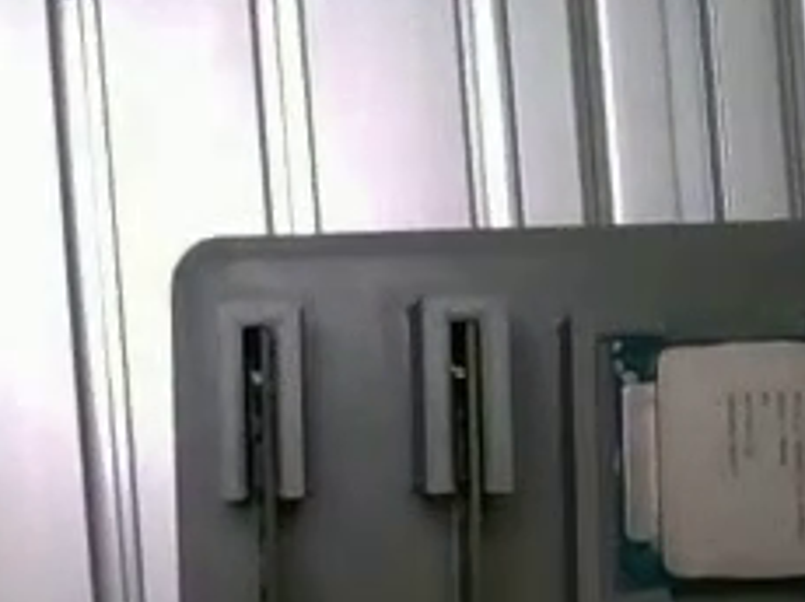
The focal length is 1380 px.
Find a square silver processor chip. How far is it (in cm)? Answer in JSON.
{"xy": [754, 435], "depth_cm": 24.5}
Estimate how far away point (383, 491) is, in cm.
25.9
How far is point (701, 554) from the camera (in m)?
0.246
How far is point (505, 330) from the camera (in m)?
0.237
